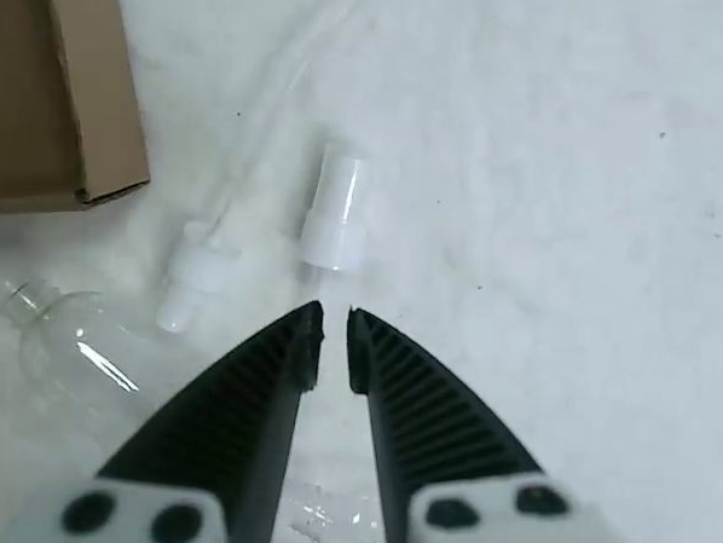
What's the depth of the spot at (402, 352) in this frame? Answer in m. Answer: The depth is 0.121 m.
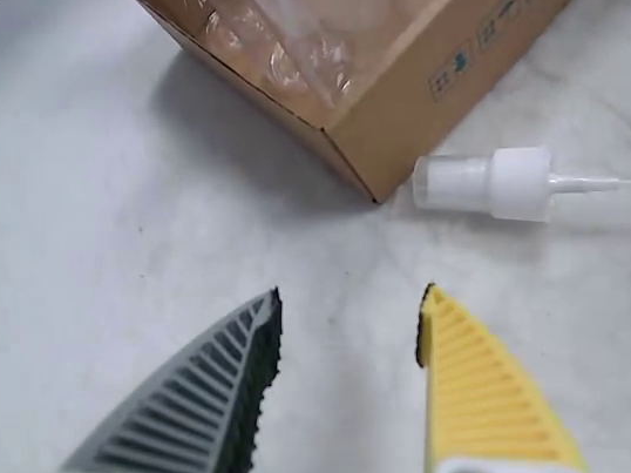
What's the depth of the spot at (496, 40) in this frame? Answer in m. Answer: The depth is 0.173 m.
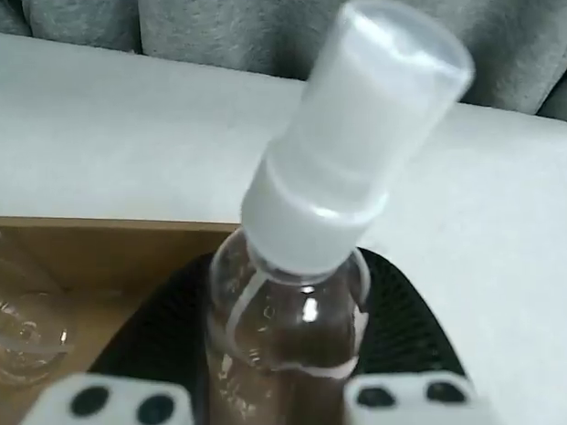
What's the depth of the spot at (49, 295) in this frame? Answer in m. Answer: The depth is 0.197 m.
